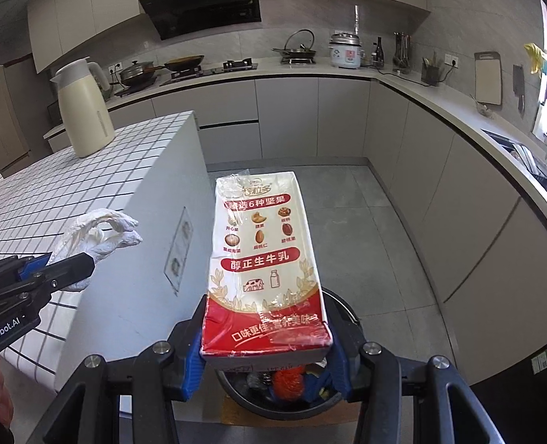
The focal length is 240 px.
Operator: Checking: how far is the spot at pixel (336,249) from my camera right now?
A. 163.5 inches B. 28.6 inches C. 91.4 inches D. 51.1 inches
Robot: D
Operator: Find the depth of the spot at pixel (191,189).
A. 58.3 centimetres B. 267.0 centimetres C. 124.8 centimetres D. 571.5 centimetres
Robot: A
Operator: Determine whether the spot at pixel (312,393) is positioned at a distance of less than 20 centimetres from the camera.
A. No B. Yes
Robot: A
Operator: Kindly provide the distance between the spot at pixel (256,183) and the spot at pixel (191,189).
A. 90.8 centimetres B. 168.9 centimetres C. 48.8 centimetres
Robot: C
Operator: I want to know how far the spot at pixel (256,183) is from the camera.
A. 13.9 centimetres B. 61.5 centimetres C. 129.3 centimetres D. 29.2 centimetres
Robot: A
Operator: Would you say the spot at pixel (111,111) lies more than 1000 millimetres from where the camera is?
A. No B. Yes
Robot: B
